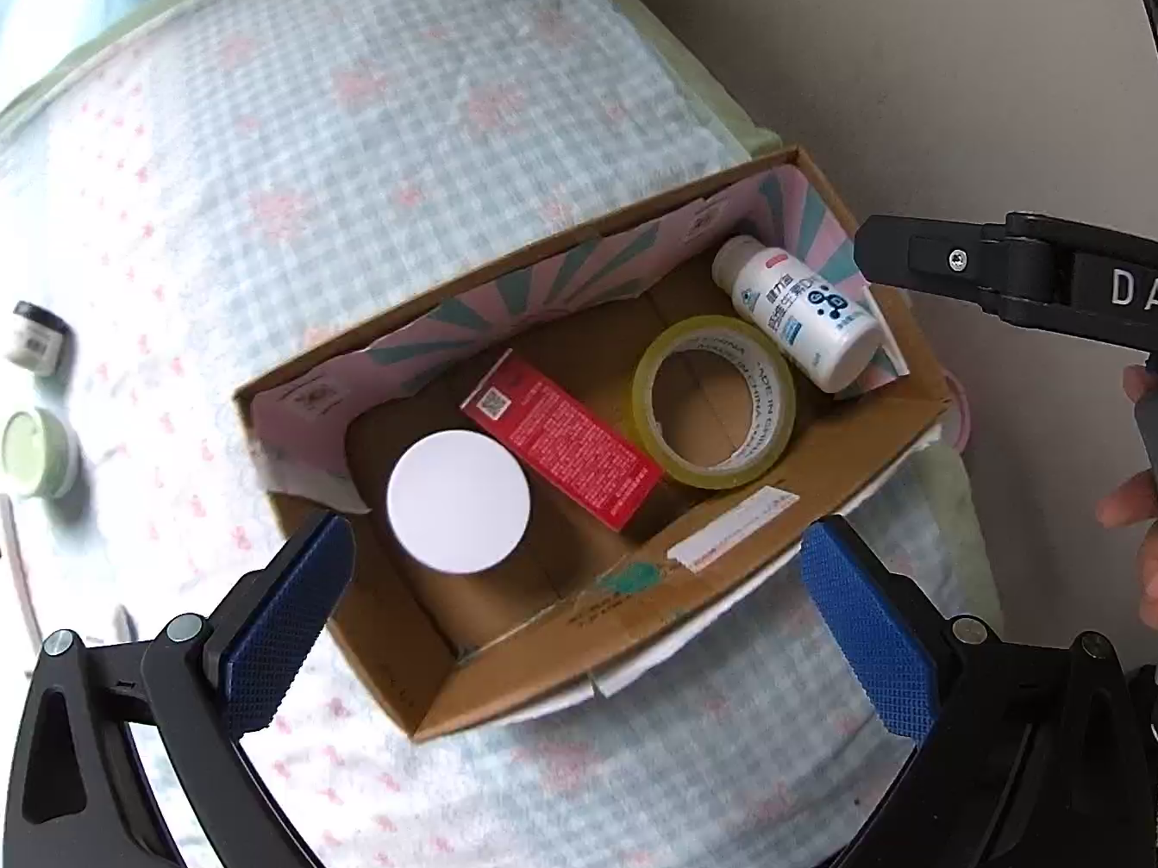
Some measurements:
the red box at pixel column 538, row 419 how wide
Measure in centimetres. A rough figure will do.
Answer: 4 centimetres, roughly.
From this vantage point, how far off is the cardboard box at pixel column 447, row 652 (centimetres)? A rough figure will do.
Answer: Its depth is about 26 centimetres.
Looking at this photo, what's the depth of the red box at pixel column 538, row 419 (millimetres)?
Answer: It's 271 millimetres away.
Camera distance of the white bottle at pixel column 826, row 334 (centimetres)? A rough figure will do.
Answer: It's about 25 centimetres away.
